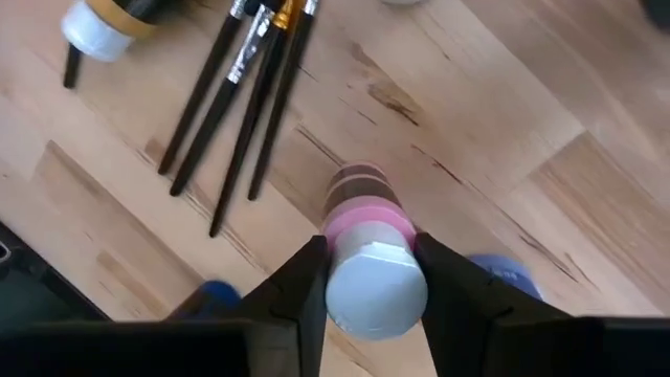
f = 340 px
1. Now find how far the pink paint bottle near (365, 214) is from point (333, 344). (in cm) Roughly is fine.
~15 cm
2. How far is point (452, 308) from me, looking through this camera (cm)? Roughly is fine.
~7 cm
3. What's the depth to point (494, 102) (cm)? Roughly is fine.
~16 cm
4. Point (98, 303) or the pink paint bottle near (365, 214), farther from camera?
Point (98, 303)
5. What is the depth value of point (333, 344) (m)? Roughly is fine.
~0.22 m
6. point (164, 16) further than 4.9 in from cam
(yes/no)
Yes
